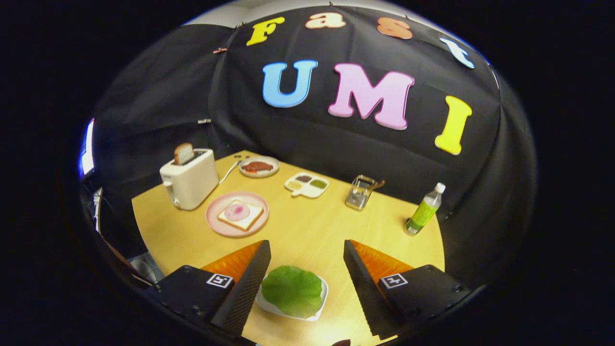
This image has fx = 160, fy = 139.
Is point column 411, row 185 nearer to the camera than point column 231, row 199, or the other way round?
Point column 231, row 199, by the look of it.
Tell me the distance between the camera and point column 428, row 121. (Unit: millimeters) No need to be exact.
478mm.
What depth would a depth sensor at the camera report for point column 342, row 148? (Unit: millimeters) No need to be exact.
About 706mm from the camera.
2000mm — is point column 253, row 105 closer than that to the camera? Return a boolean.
true
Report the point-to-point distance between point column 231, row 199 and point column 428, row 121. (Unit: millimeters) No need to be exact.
roughly 845mm
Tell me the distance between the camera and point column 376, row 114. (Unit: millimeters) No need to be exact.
Somewhere near 567mm.
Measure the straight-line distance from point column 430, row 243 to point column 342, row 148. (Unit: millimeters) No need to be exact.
Somewhere around 589mm.
